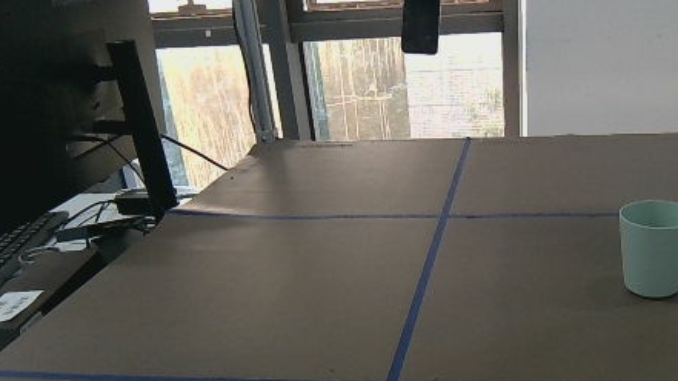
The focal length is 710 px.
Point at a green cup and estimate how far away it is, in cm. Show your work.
Position in the image: (657, 226)
Edges: (658, 200), (658, 297)
Span in pixels = 297 - 200 = 97 px
Real span ≈ 10.5 cm
Distance = focal length · real span / span in pixels = 710 · 10.5 / 97 = 76.9 cm
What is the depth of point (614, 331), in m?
0.684
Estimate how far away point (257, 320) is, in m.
0.737
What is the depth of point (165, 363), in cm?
67.0
